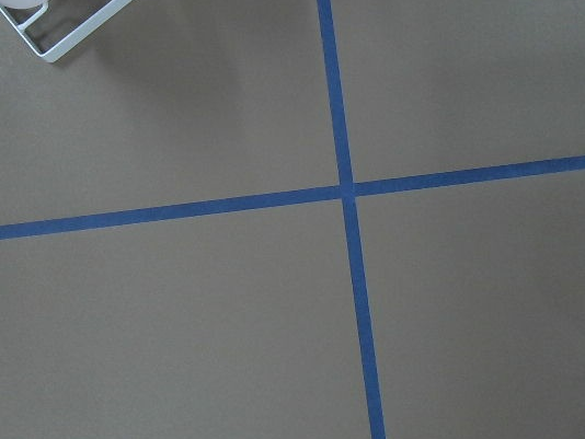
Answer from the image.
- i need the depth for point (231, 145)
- 36.9 cm
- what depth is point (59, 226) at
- 37.1 cm
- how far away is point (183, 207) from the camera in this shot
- 36.9 cm
